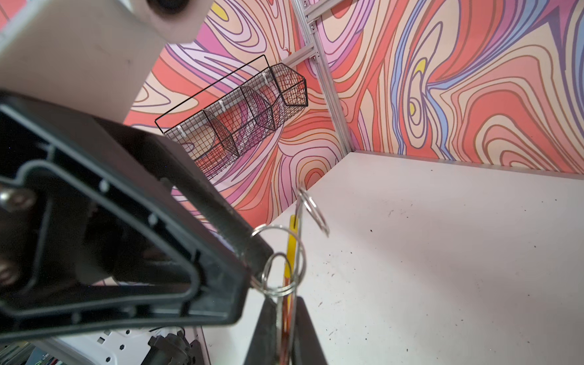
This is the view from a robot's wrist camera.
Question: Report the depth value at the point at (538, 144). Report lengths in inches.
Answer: Around 19.0 inches

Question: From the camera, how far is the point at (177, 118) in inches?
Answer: Around 22.7 inches

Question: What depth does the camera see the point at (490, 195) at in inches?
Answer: Around 19.0 inches

